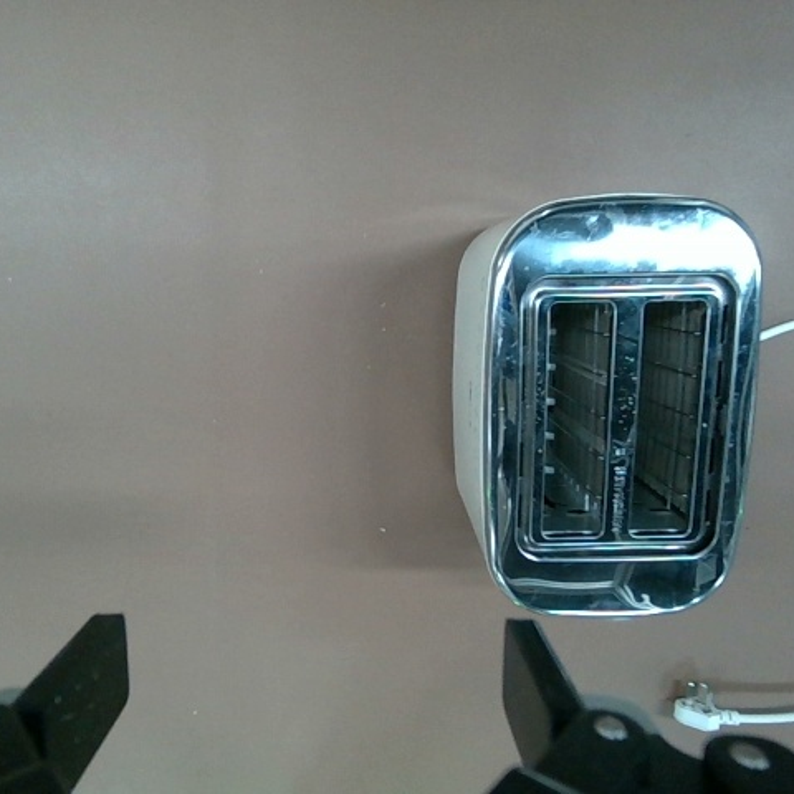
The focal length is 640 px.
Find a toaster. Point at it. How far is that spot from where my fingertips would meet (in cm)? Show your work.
Where the fingertips would meet: pixel (321, 632), depth: about 16.4 cm
Toaster: pixel (624, 407), depth: about 36.8 cm
Forward = object depth - fingertip depth = 36.8 - 16.4 = 20.4 cm
Right of the fingertips: about 16.1 cm
Down from the fingertips: about -5.5 cm
Total distance = sqrt(forward^2 + right^2 + down^2) = sqrt(20.4^2 + 16.1^2 + (-5.5)^2) = 26.6 cm
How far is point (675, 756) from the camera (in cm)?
10.5
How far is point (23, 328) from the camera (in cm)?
53.9
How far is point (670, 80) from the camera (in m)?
0.499
